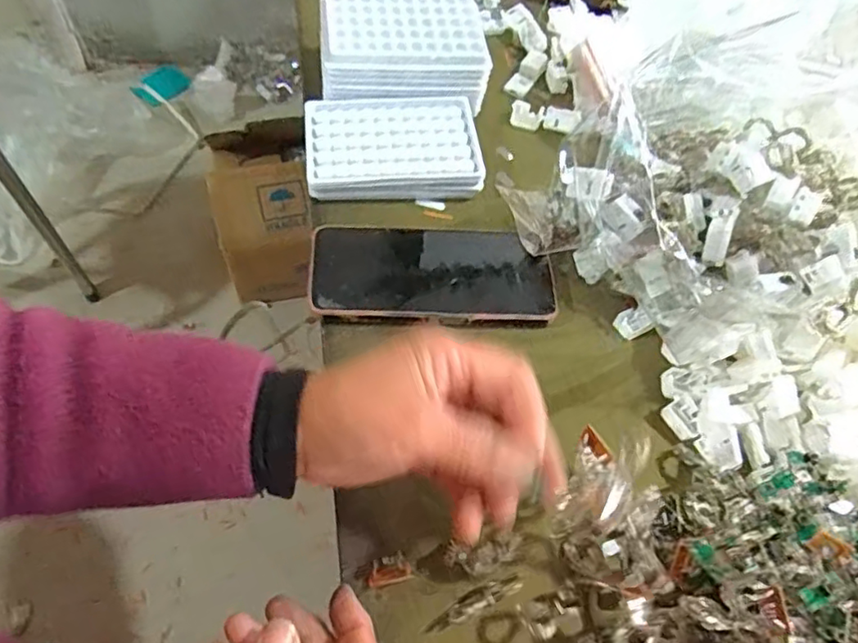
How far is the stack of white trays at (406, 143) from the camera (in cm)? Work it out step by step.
Edge pixels: (305, 150), (481, 149)
Real span ≈ 13.4 cm
Span in the image = √((481 - 305)² + (150 - 149)²) = 176 px
Focal length ≈ 610 px
Distance = focal length × real span / span in the image = 610 × 13.4 / 176 = 46.4 cm
